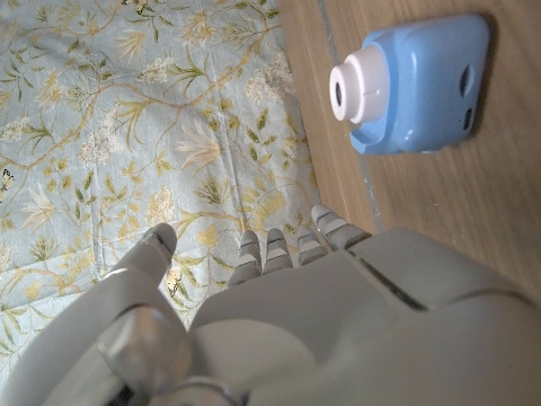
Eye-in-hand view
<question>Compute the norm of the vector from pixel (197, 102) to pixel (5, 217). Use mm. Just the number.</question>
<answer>550</answer>
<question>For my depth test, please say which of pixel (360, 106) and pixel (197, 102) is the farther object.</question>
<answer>pixel (197, 102)</answer>
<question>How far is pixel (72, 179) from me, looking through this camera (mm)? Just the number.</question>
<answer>556</answer>
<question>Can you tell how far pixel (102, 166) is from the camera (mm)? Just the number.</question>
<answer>551</answer>
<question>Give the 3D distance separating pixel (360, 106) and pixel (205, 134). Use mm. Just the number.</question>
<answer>447</answer>
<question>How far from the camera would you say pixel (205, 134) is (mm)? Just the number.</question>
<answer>538</answer>
